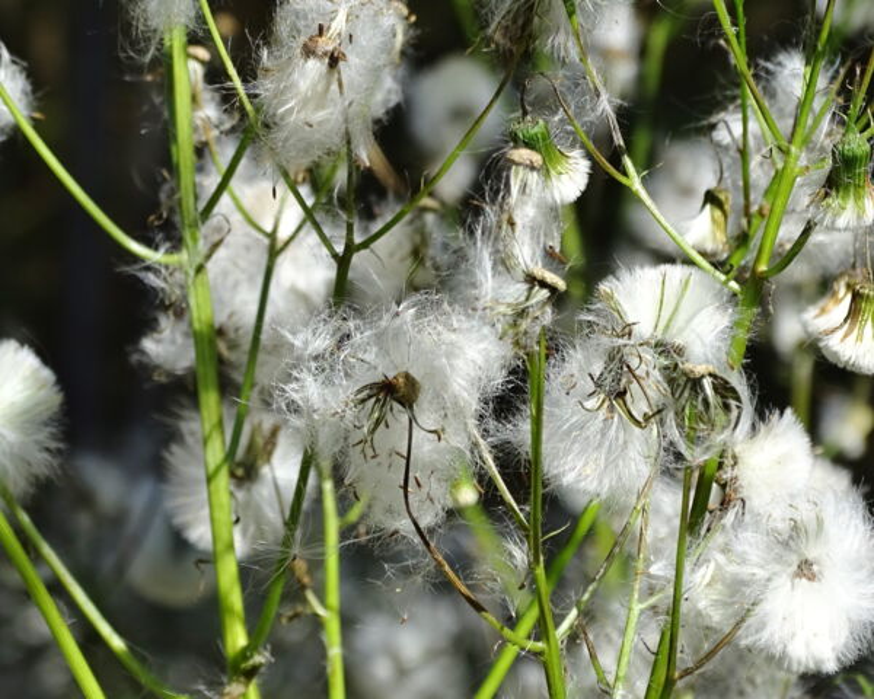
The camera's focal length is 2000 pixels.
Input: From where this photo was taken, how far away is the green stem @ (203, 358)? Answer in a sentence.
Output: It's roughly 10.1 in from the lens.
Input: Which is closer to where the photo was taken from, the sunlit white fluff @ (350, 398) or the white seed fluff @ (245, 490)? Tell me briefly.
Output: The sunlit white fluff.
Input: What's the depth to the surface at (742, 460)? Answer in a sentence.
Output: I'd say 9.5 in.
Input: depth from camera for the surface at (845, 562)
Tell me briefly.
Output: Around 9.7 in.
Input: From this vantage point, how far off is the surface at (646, 414)? Answer in a sentence.
Output: Its depth is about 8.9 in.
Input: Work out how far the surface at (731, 562) is from the camera's viewpoint. Tell me briefly.
Output: Around 9.6 in.
